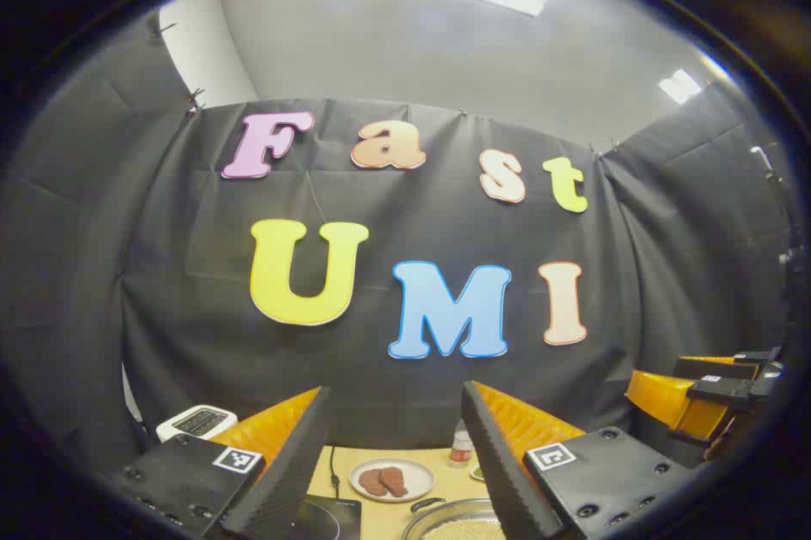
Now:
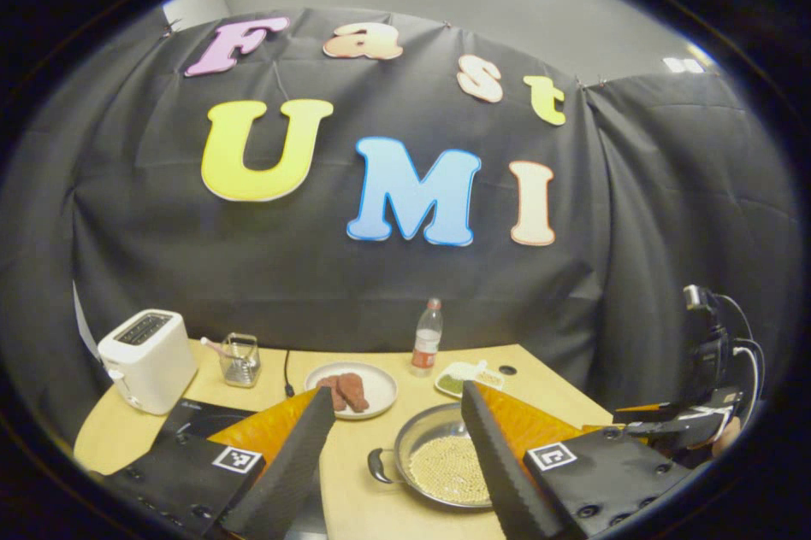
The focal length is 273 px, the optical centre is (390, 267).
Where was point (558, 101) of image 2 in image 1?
[578, 183]
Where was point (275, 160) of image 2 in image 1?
[319, 286]
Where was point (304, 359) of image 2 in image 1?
[349, 455]
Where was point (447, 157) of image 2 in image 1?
[479, 274]
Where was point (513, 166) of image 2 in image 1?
[542, 269]
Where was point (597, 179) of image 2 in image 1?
[623, 258]
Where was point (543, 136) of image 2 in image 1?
[568, 226]
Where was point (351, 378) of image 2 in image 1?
[392, 470]
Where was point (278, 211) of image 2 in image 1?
[325, 331]
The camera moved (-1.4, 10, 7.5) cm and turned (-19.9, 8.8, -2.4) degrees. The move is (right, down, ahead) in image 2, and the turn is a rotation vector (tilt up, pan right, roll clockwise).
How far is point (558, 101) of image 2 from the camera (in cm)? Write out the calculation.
In image 1: (578, 183)
Lens distortion: too large to triangulate
Depth by eye ~ 74.2 cm
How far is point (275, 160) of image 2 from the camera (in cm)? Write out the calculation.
In image 1: (319, 286)
Lens distortion: too large to triangulate
Depth by eye ~ 61.7 cm
